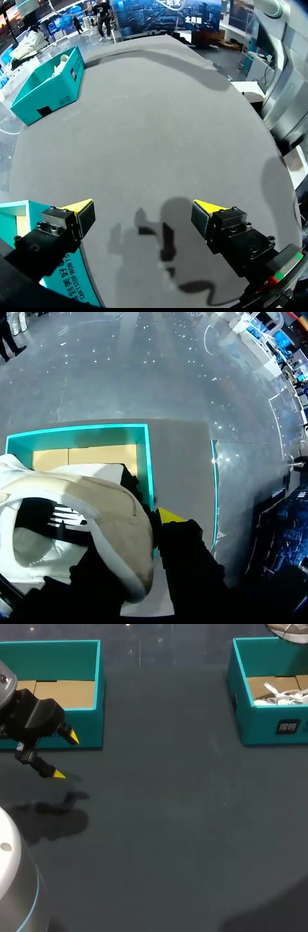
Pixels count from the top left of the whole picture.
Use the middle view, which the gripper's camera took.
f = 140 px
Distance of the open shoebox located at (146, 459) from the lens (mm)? About 276 millimetres from the camera.
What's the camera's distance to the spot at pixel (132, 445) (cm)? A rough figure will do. That's 40 centimetres.
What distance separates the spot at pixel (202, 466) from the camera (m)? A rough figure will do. Around 0.47 metres.
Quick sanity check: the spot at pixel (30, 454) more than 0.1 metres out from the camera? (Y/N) Y
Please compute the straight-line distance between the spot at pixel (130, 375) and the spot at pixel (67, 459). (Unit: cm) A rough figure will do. I get 38 centimetres.
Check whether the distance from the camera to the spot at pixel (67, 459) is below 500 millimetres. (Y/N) Y
